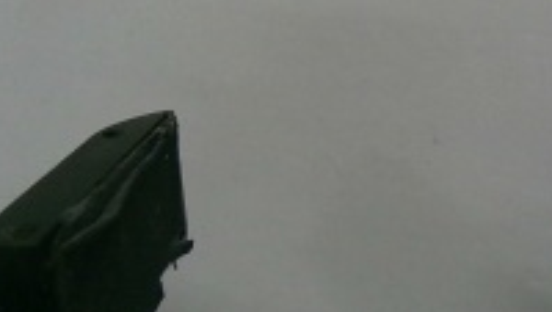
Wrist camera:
Can you tell how far the surface at (418,98) is from the camera? A rough figure will do. Say it as you would aloud.

Six inches

Tell me the distance from the viewpoint to the surface at (346,75). A rough figure will do. Say it as you would aloud.

Six inches

How far does the camera sit from the surface at (296,191)? A rough figure will do. Say it as you would aloud.

Six inches

Length of the straight line joining the surface at (360,180) and the surface at (280,128)? A rough figure will do. Say it as you would aloud.

One inch

